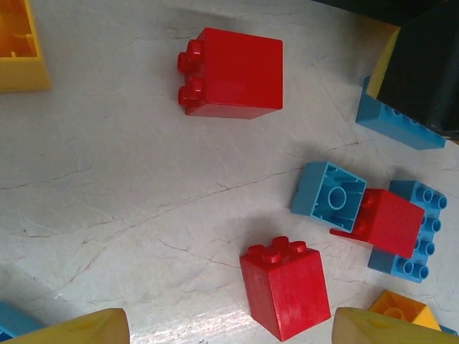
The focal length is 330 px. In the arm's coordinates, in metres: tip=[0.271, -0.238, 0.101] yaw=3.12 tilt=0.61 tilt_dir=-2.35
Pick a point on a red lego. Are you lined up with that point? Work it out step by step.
Red lego: pixel (286, 289)
Where the gripper would land if lowered straight down: (158, 267)
Gap right in the image ≈ 0.054 m
Gap up in the image ≈ -0.009 m
Image right, in the arm's axes = (cos(yaw), sin(yaw)) = (cos(3.12), sin(3.12)) = (-1.000, 0.022)
Image up, in the arm's axes = (-sin(yaw), cos(yaw)) = (-0.022, -1.000)
Move = gap right * image right + gap up * image up = 0.054 * (-1.000, 0.022) + (-0.009) * (-0.022, -1.000) = (-0.054, 0.010) m
Target = tip + move = (0.271, -0.238) + (-0.054, 0.010) = (0.217, -0.228) m
Length of the move = sqrt((-0.054)^2 + 0.010^2) = 0.055 m
Lined up (within 0.02 m)? 0.055 >= 0.02, so no
